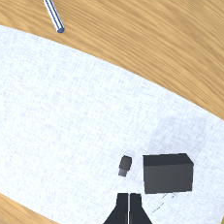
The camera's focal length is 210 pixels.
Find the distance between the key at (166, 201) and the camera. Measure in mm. ~304 mm
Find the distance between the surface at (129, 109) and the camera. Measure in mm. ~297 mm
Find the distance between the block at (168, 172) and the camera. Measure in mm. ~255 mm
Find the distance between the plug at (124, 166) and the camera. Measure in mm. ~299 mm
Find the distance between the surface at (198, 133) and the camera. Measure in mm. ~290 mm
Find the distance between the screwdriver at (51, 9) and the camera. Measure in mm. ~283 mm
